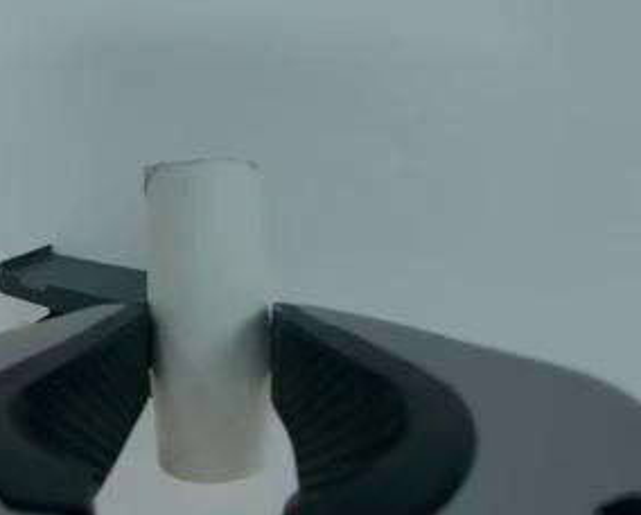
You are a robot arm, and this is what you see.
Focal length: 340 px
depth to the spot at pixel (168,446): 119 mm
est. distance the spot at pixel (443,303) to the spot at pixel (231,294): 302 mm
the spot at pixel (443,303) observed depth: 371 mm
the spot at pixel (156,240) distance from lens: 107 mm
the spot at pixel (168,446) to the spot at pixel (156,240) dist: 77 mm
